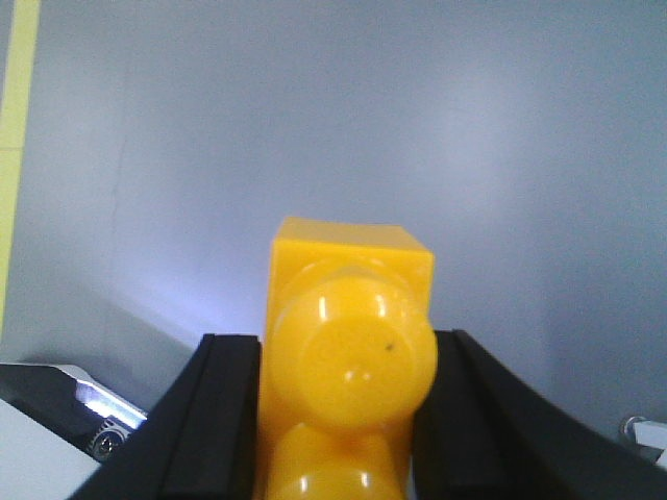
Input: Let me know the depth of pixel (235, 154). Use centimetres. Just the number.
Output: 117.6
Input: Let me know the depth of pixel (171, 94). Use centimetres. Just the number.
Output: 121.4
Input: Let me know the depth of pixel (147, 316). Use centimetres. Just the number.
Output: 120.1
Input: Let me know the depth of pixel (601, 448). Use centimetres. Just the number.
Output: 7.9
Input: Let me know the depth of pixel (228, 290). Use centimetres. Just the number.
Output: 116.0
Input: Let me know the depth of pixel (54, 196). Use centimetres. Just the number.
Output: 127.5
